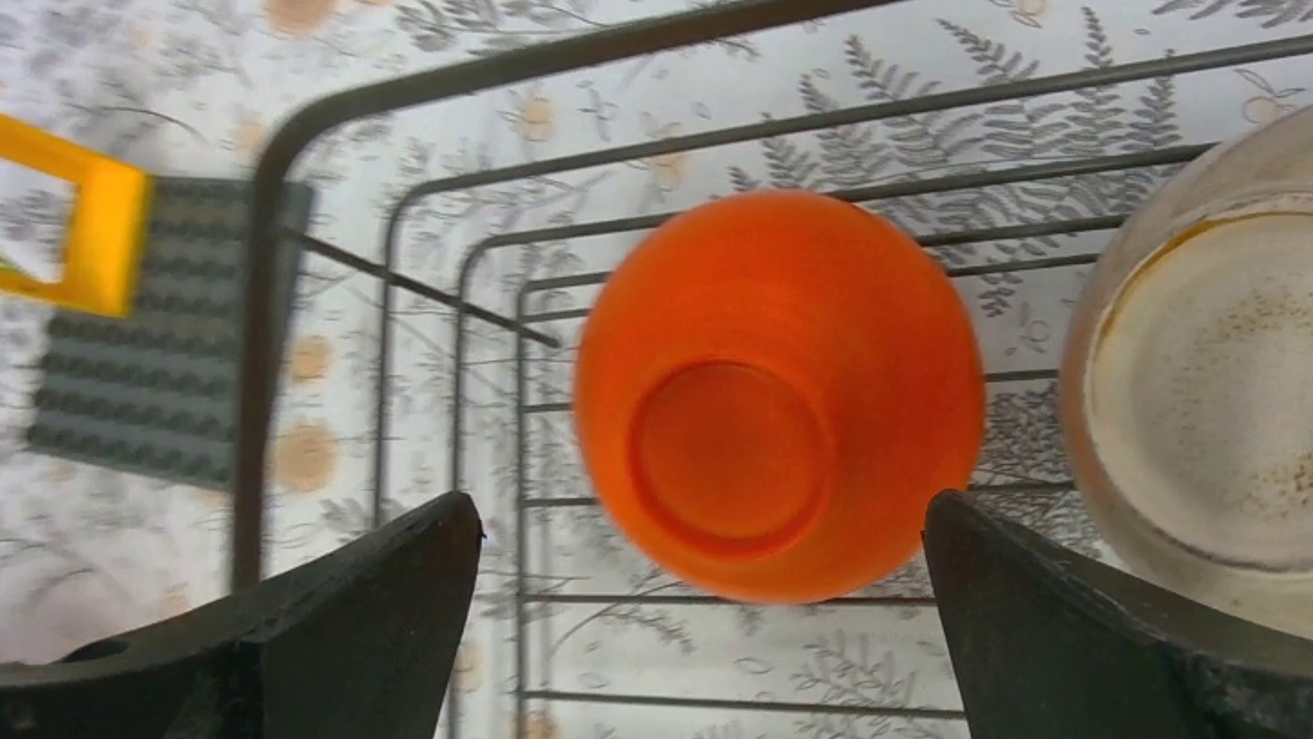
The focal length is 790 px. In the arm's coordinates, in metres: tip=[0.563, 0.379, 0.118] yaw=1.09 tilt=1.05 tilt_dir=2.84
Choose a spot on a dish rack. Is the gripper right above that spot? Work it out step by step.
Dish rack: pixel (518, 604)
Where the gripper would land: (733, 511)
Gap right in the picture ≈ -0.102 m
Gap up in the picture ≈ -0.029 m
Picture right, in the arm's axes = (cos(yaw), sin(yaw)) = (cos(1.09), sin(1.09)) = (0.462, 0.887)
Picture up, in the arm's axes = (-sin(yaw), cos(yaw)) = (-0.887, 0.462)
Move = gap right × picture right + gap up × picture up = -0.102 × (0.462, 0.887) + (-0.029) × (-0.887, 0.462) = (-0.021, -0.104) m
Target = tip + move = (0.563, 0.379) + (-0.021, -0.104) = (0.542, 0.275) m
Distance to move = √((-0.021)² + (-0.104)²) = 0.106 m
Lined up (within 0.02 m)? 0.106 ≥ 0.02, so no
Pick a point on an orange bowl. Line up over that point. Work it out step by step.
Orange bowl: pixel (779, 381)
Where the gripper would land: (733, 511)
Gap right in the picture ≈ 0.012 m
Gap up in the picture ≈ 0.027 m
Picture right, in the arm's axes = (cos(yaw), sin(yaw)) = (cos(1.09), sin(1.09)) = (0.462, 0.887)
Picture up, in the arm's axes = (-sin(yaw), cos(yaw)) = (-0.887, 0.462)
Move = gap right × picture right + gap up × picture up = 0.012 × (0.462, 0.887) + 0.027 × (-0.887, 0.462) = (-0.018, 0.023) m
Target = tip + move = (0.563, 0.379) + (-0.018, 0.023) = (0.545, 0.402) m
Distance to move = √((-0.018)² + 0.023²) = 0.029 m
Lined up before moving (within 0.02 m)? 0.029 ≥ 0.02, so no
